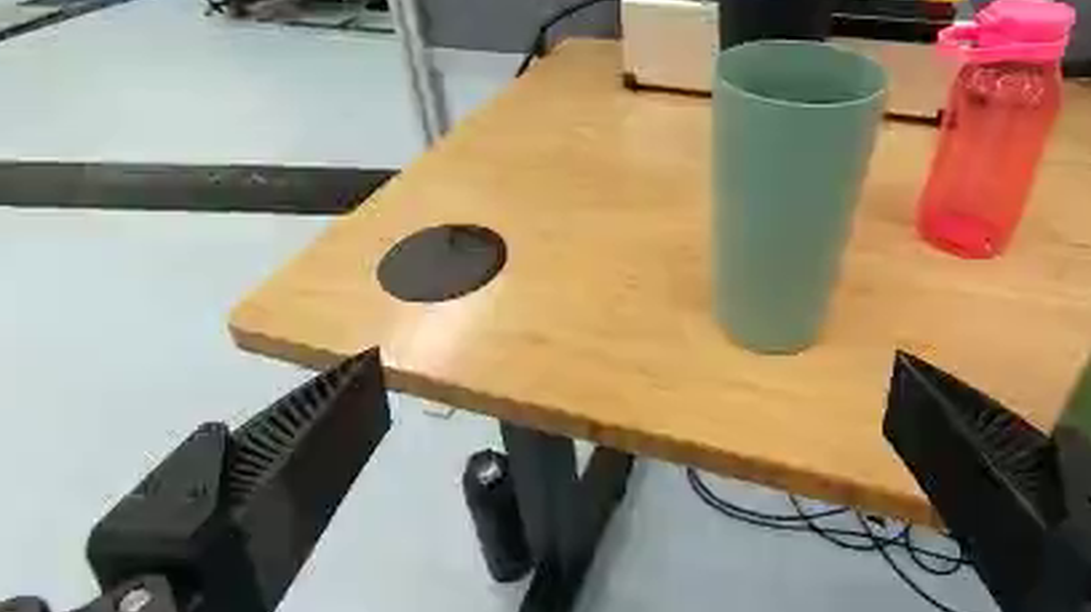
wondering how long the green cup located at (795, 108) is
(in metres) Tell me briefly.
Looks like 0.179 m.
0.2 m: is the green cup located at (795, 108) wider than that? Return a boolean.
false
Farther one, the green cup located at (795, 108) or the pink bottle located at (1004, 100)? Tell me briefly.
It's the pink bottle.
